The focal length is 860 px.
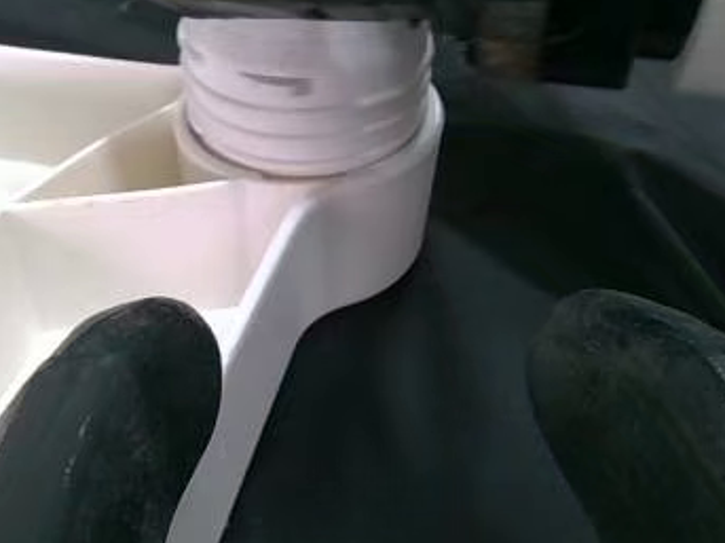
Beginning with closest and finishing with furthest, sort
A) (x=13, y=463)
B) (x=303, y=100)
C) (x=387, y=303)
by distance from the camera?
(x=13, y=463) < (x=303, y=100) < (x=387, y=303)

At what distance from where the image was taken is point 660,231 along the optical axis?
7.31 inches

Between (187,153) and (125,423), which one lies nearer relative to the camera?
(125,423)

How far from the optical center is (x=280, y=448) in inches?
5.54

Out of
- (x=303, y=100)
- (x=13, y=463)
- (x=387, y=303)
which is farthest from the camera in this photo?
(x=387, y=303)

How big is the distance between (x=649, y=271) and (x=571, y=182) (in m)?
0.03

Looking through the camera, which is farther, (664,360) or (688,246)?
(688,246)

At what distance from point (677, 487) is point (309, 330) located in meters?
0.10

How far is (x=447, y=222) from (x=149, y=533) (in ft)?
0.39

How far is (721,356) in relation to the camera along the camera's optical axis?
76mm

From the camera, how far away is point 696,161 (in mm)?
203

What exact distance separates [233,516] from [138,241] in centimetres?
4.6

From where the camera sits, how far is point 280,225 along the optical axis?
0.455 ft

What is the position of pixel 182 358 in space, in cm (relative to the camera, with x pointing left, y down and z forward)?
(1.9, 0.9, 9.1)

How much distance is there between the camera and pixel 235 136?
0.13 m

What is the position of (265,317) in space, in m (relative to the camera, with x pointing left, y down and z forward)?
(0.014, 0.006, 0.118)

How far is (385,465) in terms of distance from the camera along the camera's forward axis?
0.460 feet

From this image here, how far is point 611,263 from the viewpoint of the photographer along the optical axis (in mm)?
177

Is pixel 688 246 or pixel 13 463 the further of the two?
pixel 688 246

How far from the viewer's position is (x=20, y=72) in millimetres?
158

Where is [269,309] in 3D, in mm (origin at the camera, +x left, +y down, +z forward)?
(13, 5, 120)

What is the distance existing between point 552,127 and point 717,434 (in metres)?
0.15
